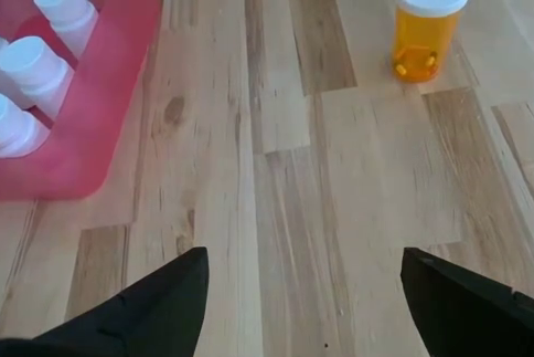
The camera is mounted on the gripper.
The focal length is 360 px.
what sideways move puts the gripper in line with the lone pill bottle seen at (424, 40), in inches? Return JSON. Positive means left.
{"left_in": -3.6}
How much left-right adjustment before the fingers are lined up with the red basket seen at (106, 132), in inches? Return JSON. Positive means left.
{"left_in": 5.7}
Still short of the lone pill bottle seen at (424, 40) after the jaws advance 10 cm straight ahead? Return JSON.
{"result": true}
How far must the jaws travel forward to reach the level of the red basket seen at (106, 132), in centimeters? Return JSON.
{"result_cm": 18.9}
